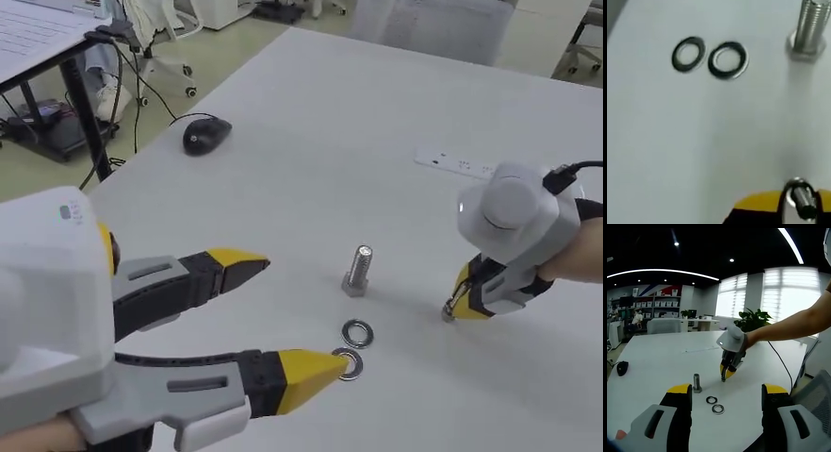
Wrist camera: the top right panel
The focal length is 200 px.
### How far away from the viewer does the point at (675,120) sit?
About 16.6cm from the camera.

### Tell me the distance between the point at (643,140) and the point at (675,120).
Best guess: 3.9cm.

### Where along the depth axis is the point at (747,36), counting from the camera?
The camera is 16.3cm from the point at (747,36).

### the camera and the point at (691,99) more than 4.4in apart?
Yes

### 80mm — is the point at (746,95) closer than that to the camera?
No

